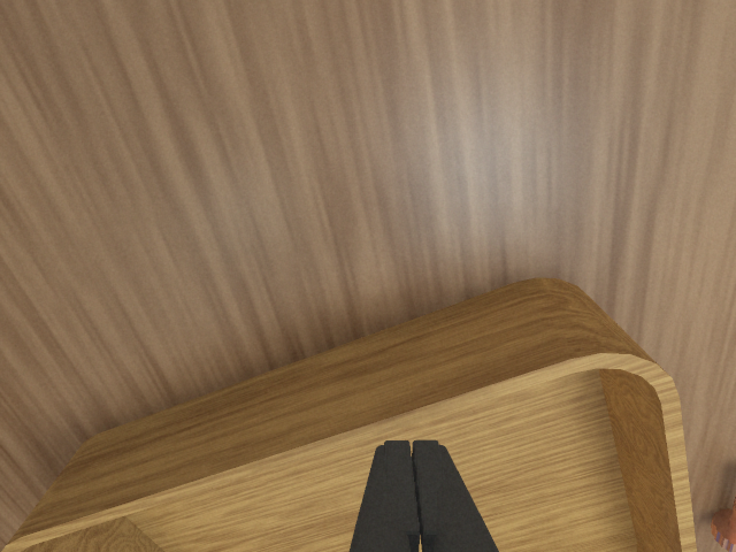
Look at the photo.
Query: Guess how far the spot at <105, 470> is from the lens. (Unit: cm)
Result: ~18 cm
Query: The spot at <547, 420> — depth (cm)?
Result: ~21 cm
Query: If I drew a straight line from the spot at <547, 420> to the spot at <273, 133>, how long would it be (cm)?
Result: ~19 cm
Query: Is the spot at <273, 133> less than 7.7 cm away from where the picture was taken? Reply YES or NO.
Result: NO
Query: Give the depth of the spot at <515, 515> relative to the camera. (Unit: cm)
Result: ~24 cm
